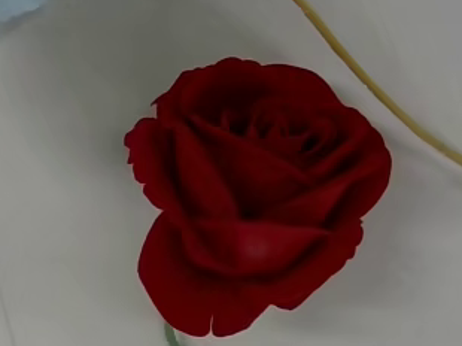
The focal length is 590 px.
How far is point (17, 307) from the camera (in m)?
0.31
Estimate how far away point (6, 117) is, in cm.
26.7
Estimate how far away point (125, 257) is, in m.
0.27
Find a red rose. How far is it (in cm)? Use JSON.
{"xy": [248, 188], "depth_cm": 16.9}
